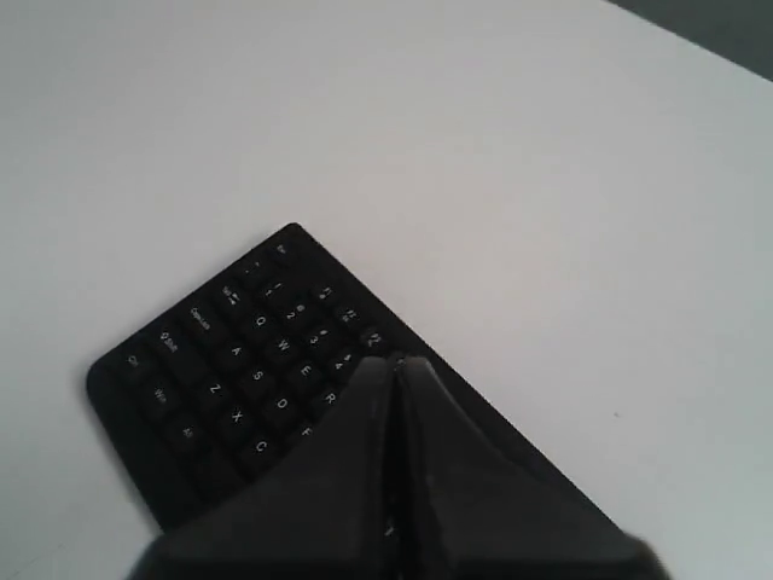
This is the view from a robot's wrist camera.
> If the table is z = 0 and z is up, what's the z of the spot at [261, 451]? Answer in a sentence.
The spot at [261, 451] is 1.9 cm above the table.
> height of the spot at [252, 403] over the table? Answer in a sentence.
The spot at [252, 403] is 1.9 cm above the table.
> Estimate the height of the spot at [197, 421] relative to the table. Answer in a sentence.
Relative to the table, the height of the spot at [197, 421] is 1.7 cm.
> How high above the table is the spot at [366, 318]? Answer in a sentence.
Relative to the table, the height of the spot at [366, 318] is 2.1 cm.
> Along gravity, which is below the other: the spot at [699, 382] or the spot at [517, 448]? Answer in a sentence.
The one that's lower is the spot at [699, 382].
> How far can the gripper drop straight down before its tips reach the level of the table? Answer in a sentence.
The fingertips are 17.7 cm off the table.
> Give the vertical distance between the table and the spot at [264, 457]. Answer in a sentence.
The spot at [264, 457] is 1.9 cm above the table.
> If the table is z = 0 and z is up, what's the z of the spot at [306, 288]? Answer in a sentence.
The spot at [306, 288] is 2.0 cm above the table.
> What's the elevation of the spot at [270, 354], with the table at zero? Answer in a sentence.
Relative to the table, the height of the spot at [270, 354] is 2.0 cm.
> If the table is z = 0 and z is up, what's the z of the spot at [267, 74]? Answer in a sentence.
Relative to the table, the height of the spot at [267, 74] is 0.0 cm.
